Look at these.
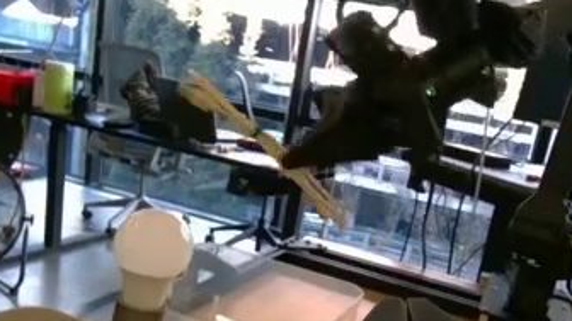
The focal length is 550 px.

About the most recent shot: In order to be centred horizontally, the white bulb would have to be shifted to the right.
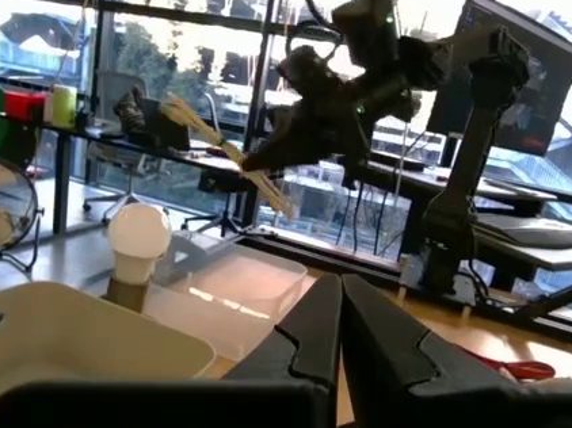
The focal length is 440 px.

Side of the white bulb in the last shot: left.
